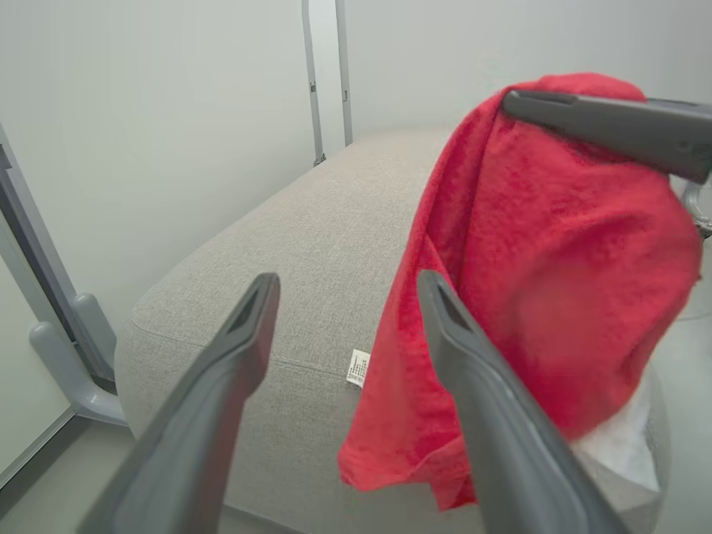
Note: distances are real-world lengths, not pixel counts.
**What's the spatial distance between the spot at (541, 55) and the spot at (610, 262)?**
1207 mm

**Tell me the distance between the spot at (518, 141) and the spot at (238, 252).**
374 mm

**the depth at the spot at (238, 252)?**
458 mm

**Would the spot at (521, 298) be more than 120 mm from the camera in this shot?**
yes

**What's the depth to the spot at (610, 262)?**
139 mm

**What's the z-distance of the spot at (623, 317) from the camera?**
134 mm

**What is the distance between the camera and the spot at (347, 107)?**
1342 mm

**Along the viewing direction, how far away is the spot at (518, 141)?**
158 mm

